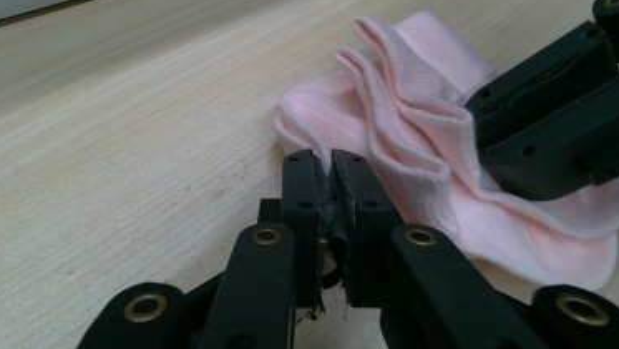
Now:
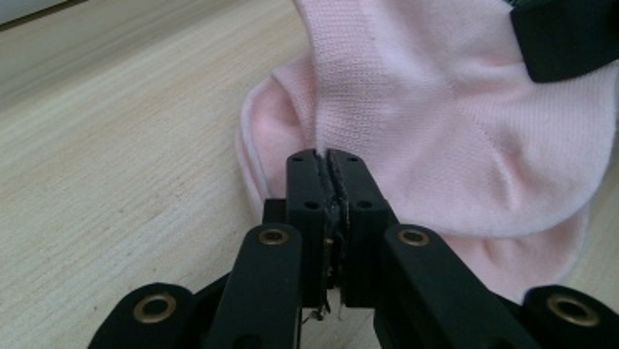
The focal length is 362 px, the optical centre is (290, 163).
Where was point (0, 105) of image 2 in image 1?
[65, 79]
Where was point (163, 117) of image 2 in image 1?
[225, 100]
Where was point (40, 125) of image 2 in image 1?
[104, 100]
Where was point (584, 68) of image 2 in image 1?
moved
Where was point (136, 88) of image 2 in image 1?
[197, 71]
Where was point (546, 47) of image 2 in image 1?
moved
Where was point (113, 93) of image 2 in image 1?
[175, 75]
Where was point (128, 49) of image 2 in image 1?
[187, 33]
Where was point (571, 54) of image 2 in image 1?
moved
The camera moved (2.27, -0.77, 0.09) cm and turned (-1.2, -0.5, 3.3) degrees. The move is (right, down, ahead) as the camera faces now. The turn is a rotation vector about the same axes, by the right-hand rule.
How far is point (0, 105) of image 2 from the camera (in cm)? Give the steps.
In image 1: (65, 79)
Lens distortion: small
With the camera's turn undone = (65, 79) rotated by (1.2, 0.5, -3.3) degrees = (64, 84)
Parallax in x = 64 - 0 = 64 px
Pixels from centre = 64 - 290 = -226 px
Depth = (focal length * move right - pixels from centre * move ahead) / parallax = (362 * 2.27 - (-226) * 0.09) / 64 = (821.74 - (-20.34)) / 64 = 842.08 / 64 = 13.2 cm
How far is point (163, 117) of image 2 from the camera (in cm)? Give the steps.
In image 1: (225, 100)
Lens distortion: small
With the camera's turn undone = (225, 100) rotated by (1.2, 0.5, -3.3) degrees = (224, 96)
Parallax in x = 224 - 163 = 61 px
Pixels from centre = 224 - 290 = -66 px
Depth = (focal length * move right - pixels from centre * move ahead) / parallax = (362 * 2.27 - (-66) * 0.09) / 61 = (821.74 - (-5.94)) / 61 = 827.68 / 61 = 13.6 cm
